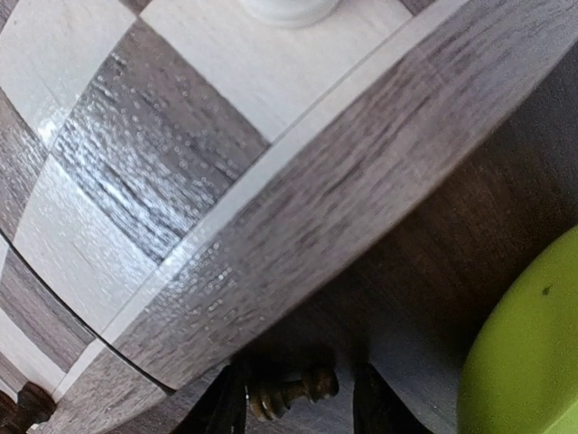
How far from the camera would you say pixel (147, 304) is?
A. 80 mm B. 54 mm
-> B
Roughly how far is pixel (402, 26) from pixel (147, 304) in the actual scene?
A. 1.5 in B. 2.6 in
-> B
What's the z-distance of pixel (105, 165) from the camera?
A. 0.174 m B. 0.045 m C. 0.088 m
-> B
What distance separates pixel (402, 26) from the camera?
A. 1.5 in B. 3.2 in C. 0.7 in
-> A
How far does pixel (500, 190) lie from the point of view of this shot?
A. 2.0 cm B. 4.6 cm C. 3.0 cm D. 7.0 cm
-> D
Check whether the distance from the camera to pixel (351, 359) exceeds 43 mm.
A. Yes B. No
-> A
